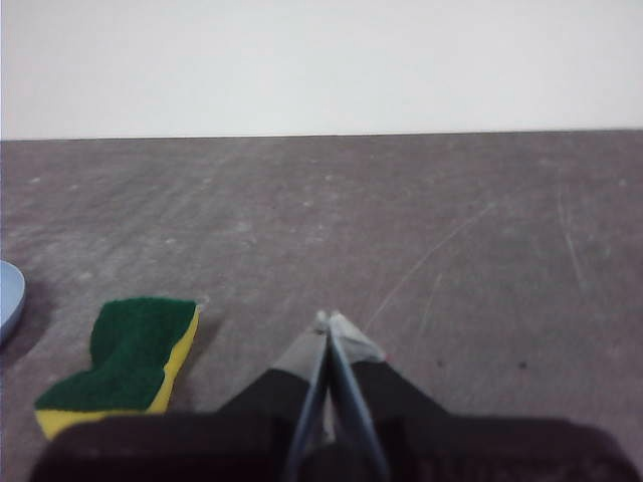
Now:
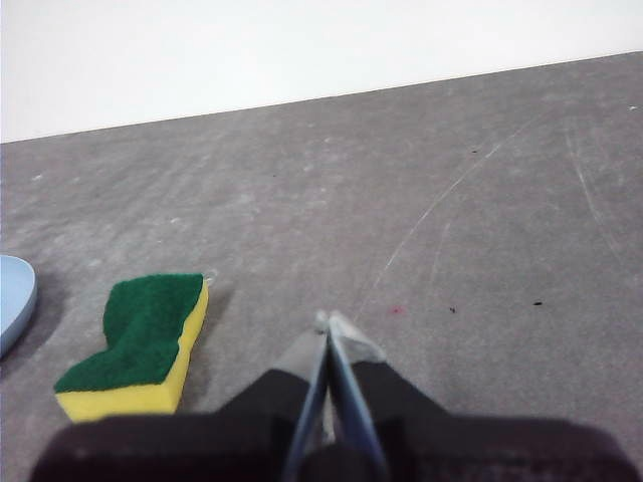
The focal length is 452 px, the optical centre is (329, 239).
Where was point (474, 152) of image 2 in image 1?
[470, 207]
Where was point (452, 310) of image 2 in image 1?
[439, 364]
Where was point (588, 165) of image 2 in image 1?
[577, 233]
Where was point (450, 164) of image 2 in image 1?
[446, 216]
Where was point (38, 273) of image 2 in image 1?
[27, 281]
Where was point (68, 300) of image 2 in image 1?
[55, 312]
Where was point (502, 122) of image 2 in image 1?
[498, 180]
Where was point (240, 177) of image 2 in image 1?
[240, 204]
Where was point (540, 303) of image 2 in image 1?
[524, 366]
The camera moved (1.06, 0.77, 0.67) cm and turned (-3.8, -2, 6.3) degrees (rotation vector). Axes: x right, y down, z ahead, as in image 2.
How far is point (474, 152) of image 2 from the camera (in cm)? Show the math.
Match in image 1: (470, 207)
Lens distortion: small
Corrected for the turn = (470, 207) rotated by (3.8, 2, -6.3) degrees = (483, 160)
Shift in x = 483 - 474 = 9 px, too small to triangulate
Estimated depth ≈ 48.9 cm
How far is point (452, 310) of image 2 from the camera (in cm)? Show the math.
Match in image 1: (439, 364)
Lens distortion: small
Corrected for the turn = (439, 364) rotated by (3.8, 2, -6.3) degrees = (465, 320)
Shift in x = 465 - 452 = 13 px
Pixels from centre = 465 - 329 = 136 px
Depth = (focal length × move right - pixels from centre × move ahead) / shift = (452 × 1.06 - 136 × 0.67) / 13 = (479.12 - 91.12) / 13 = 388 / 13 = 29.8 cm
